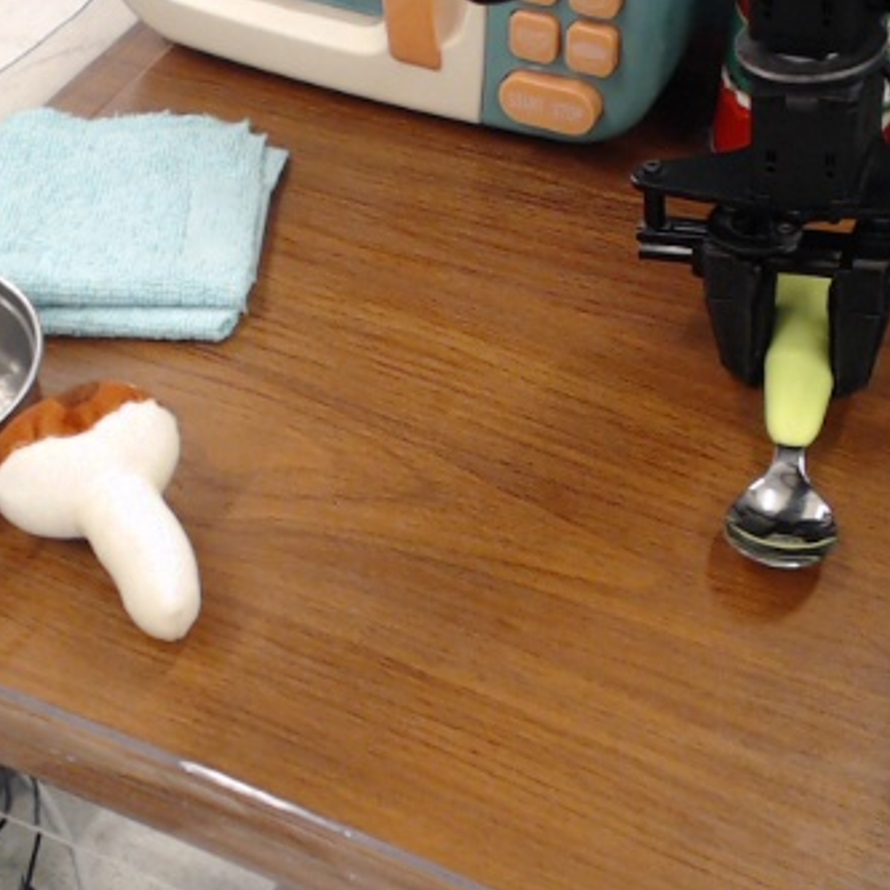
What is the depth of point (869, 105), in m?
0.453
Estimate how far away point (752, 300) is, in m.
0.487
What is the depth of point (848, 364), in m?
0.485
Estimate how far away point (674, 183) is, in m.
0.475
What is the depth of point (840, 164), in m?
0.443
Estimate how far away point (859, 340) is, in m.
0.477
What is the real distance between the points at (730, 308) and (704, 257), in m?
0.018
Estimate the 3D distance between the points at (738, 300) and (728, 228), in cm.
2.2
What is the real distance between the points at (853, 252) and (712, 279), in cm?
4.1
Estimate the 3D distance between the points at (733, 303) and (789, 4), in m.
0.096
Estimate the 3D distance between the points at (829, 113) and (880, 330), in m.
0.071
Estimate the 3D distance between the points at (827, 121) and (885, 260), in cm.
4.7
